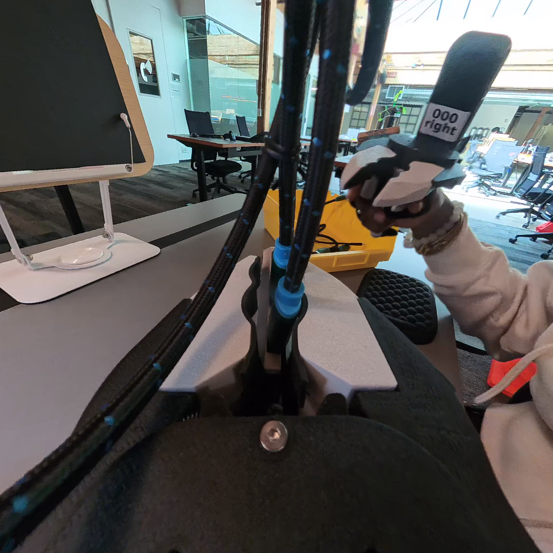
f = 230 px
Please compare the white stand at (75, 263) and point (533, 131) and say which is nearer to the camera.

white stand at (75, 263)

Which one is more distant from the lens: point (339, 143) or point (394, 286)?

point (339, 143)

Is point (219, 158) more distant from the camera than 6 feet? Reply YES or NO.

YES

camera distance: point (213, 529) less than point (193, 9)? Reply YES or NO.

YES

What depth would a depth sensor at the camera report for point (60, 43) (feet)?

1.1

